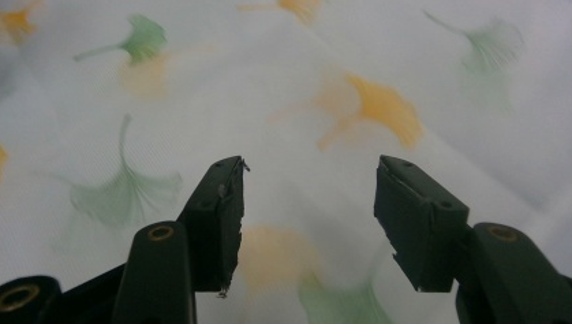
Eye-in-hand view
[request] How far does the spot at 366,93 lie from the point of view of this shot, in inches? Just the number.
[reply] 7.2
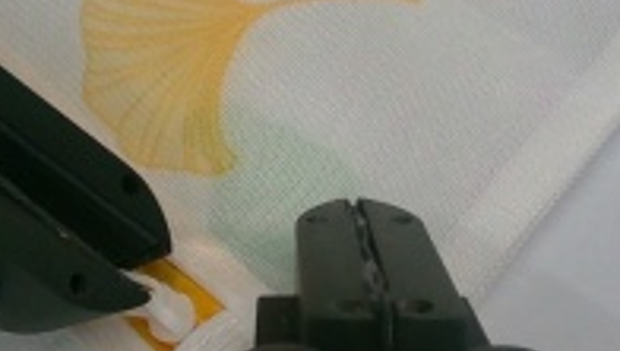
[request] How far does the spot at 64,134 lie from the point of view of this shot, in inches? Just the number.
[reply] 3.8
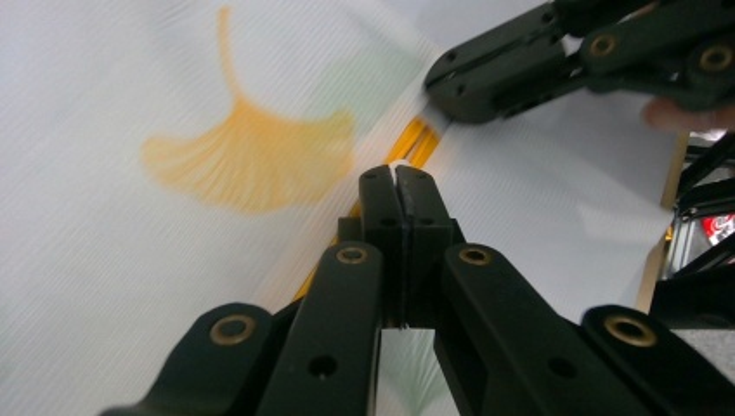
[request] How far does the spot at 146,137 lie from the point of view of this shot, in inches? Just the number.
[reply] 3.7
